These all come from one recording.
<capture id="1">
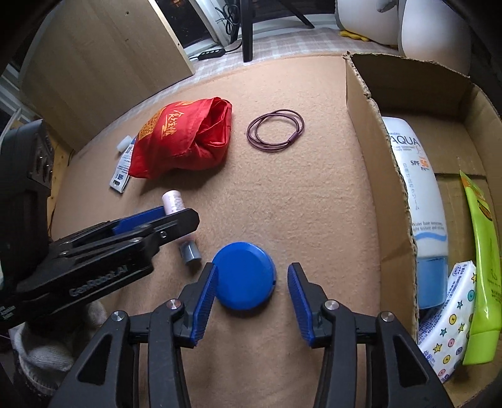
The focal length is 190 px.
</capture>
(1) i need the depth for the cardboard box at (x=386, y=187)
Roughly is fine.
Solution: 9 cm
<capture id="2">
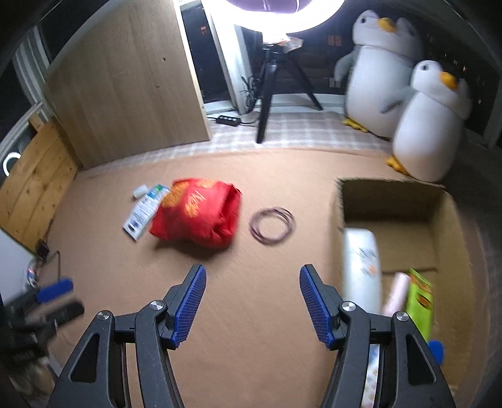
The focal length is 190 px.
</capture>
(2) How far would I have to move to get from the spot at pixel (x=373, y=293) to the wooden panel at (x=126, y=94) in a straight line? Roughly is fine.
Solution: 57 cm
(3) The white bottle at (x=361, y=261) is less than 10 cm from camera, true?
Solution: No
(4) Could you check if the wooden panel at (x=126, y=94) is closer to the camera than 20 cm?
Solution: No
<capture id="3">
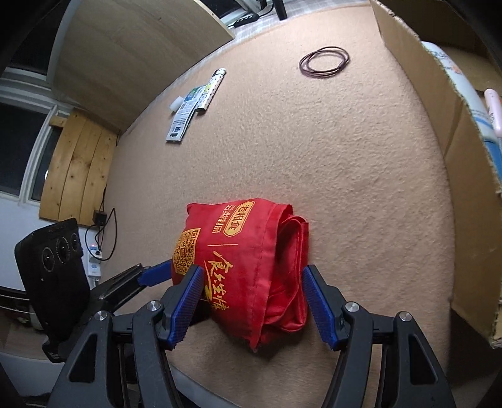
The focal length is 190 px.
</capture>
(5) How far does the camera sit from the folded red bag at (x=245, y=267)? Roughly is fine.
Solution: 11 cm
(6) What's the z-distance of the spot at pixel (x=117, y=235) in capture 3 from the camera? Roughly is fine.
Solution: 39 cm
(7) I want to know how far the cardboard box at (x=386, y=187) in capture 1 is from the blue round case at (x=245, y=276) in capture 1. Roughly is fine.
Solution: 10 cm
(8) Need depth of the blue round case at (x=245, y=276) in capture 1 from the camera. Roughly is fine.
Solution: 12 cm
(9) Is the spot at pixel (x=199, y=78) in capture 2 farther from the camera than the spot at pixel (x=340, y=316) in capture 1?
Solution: Yes
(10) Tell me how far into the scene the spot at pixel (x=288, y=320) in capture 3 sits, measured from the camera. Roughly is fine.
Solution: 11 cm
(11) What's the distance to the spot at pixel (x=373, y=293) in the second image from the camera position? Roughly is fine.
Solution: 15 cm
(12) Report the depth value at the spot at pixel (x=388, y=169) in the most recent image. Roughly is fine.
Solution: 11 cm
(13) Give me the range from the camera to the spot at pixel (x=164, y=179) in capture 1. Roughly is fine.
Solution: 21 cm
